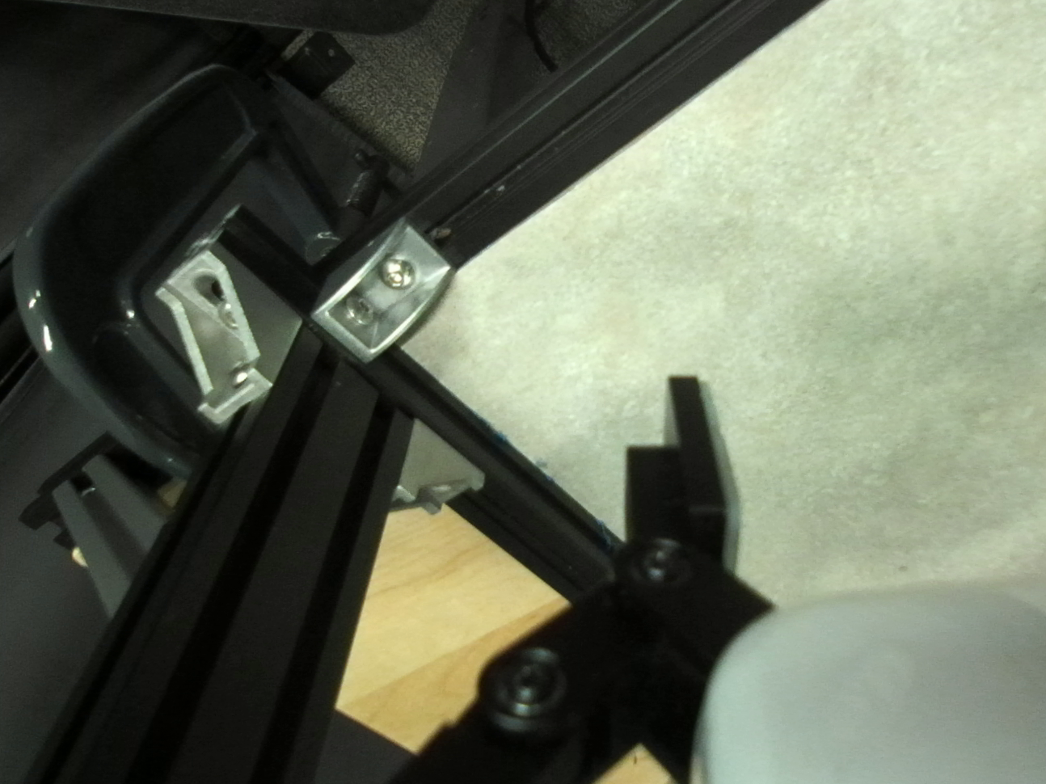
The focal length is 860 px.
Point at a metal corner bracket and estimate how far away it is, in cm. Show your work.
Position in the image: (383, 289)
Edges: (338, 342), (429, 242)
Size in the image = √((429 - 338)² + (342 - 242)²) = 135 px
Real size ≈ 3.5 cm
Distance = focal length · real size / size in the image = 860 · 3.5 / 135 = 22.3 cm
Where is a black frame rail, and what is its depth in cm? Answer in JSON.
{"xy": [656, 91], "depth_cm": 20.2}
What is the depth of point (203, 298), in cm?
20.8
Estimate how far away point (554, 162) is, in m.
0.212
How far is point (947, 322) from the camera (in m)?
0.243
